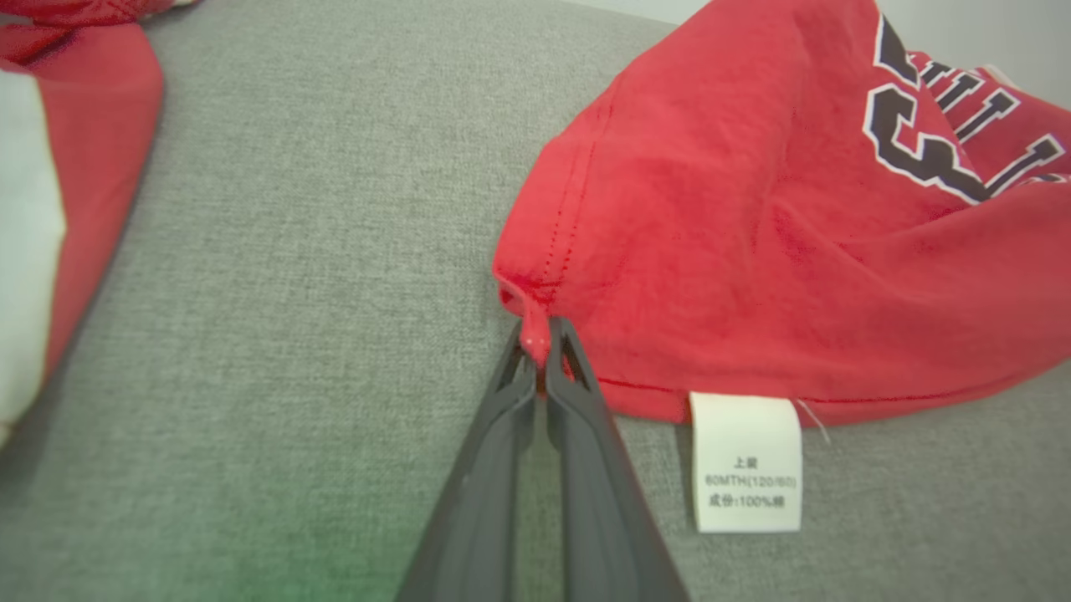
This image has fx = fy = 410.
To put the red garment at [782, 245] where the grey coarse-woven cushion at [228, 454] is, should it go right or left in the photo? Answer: Left
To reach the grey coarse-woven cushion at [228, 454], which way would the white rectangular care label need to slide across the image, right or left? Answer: Left
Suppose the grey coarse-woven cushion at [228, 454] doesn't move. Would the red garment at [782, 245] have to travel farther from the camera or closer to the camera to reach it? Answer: Closer
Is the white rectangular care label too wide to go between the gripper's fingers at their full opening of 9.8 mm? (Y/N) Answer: Y
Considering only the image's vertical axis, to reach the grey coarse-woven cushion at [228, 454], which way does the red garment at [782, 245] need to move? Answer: Down
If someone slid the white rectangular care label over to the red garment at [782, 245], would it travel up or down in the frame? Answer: Up
